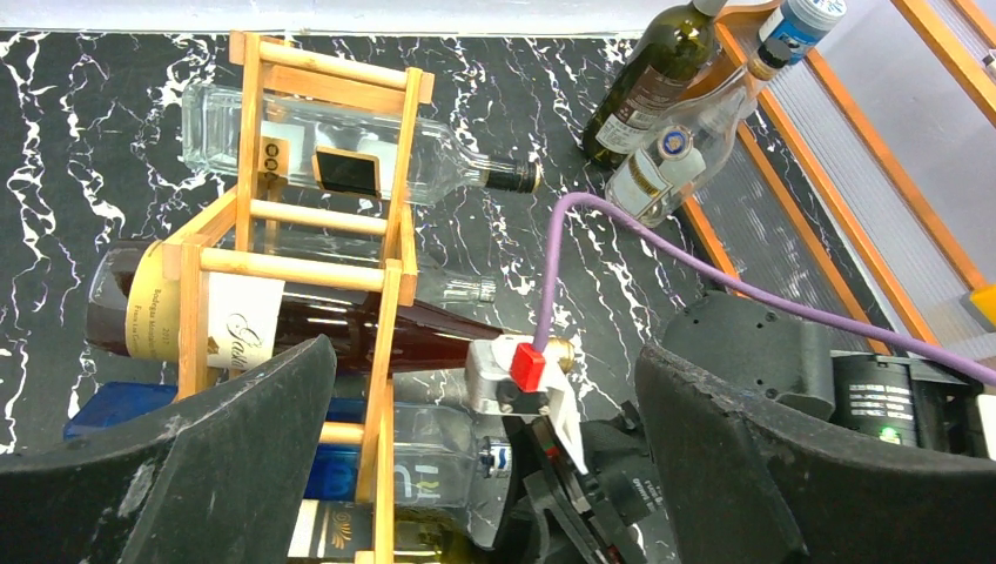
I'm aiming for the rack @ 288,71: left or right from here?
left
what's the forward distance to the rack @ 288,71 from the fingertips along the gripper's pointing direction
24.9 cm
